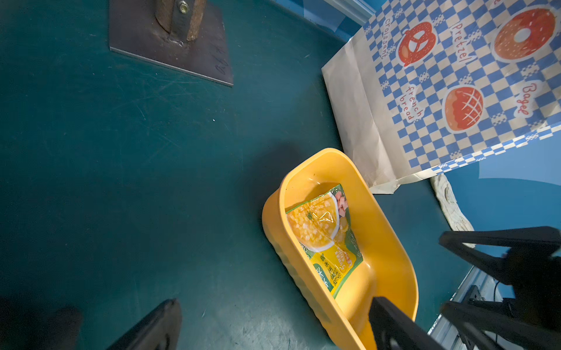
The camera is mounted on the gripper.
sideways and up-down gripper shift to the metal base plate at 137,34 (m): left by 0.16 / up by 0.13
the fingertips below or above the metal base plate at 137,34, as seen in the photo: below
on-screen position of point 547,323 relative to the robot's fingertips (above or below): below
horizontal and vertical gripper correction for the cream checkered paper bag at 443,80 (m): right by 0.23 / up by 0.09
